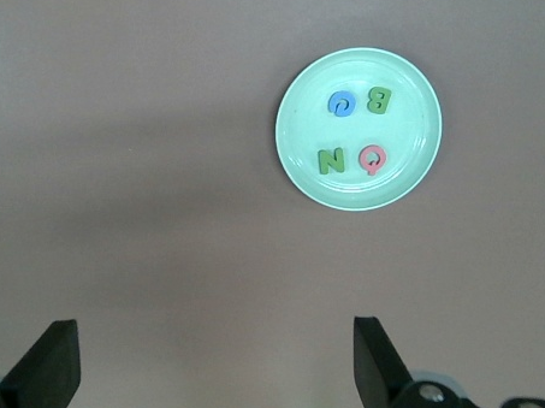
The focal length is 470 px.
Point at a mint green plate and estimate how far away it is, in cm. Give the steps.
Position in the image: (360, 116)
Endpoints: (276, 129), (440, 129)
Span in the image = 440 − 276 = 164 px
Physical span ≈ 19.8 cm
Depth = focal length × physical span / span in the image = 470 × 19.8 / 164 = 56.7 cm
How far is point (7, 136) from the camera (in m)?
0.60
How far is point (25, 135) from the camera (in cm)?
59.5
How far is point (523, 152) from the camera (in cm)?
57.8
